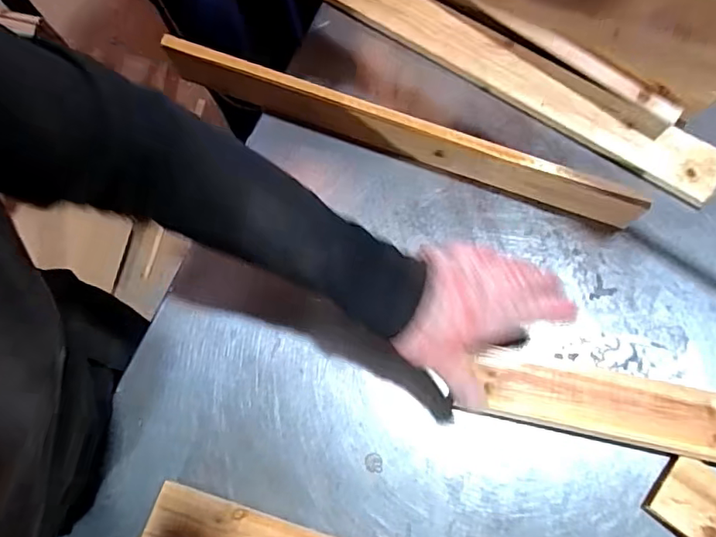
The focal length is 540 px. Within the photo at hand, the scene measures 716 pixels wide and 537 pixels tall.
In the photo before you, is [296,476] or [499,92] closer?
[296,476]

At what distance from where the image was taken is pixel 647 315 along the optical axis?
0.511 metres

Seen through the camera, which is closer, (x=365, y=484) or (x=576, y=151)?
(x=365, y=484)

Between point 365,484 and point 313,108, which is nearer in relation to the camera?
point 365,484

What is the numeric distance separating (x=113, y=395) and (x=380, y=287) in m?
0.293

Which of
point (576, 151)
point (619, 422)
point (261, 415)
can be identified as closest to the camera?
point (619, 422)

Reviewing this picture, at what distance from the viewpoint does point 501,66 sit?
577 mm

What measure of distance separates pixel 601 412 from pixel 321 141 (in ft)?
1.240

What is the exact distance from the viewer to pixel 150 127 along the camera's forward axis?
1.052ft

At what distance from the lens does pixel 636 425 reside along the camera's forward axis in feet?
1.500

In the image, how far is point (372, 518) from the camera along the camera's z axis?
1.559ft

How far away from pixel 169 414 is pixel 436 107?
41.9 centimetres

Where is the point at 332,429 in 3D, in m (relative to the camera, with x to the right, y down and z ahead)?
(-0.023, 0.147, 0.501)

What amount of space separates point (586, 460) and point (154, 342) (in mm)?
407

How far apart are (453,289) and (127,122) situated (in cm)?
24.6

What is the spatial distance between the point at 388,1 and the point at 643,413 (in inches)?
19.68

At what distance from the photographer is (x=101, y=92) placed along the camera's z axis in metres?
0.303

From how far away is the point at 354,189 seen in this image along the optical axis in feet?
1.840

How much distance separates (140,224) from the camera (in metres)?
1.253

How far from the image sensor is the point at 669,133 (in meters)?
0.535

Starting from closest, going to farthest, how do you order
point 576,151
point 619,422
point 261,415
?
point 619,422 → point 261,415 → point 576,151

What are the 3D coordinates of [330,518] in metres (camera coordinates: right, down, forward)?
(-0.023, 0.217, 0.477)

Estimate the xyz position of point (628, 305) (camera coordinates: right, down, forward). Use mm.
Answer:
(260, 35, 514)
